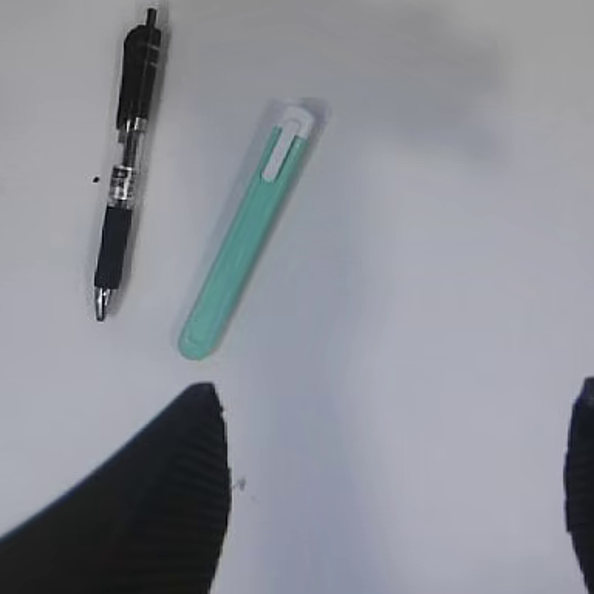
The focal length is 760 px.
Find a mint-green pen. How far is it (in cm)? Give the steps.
Pixel: (218, 297)
Edges: (192, 360), (304, 108)
Size in pixels = sqrt((304 - 192)^2 + (360 - 108)^2) = 276 px
Physical size ≈ 12.8 cm
Distance from the camera = focal length * physical size / size in pixels = 760 * 12.8 / 276 = 35.2 cm
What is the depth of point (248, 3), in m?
0.359
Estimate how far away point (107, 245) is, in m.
0.354
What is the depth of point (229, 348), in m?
0.361
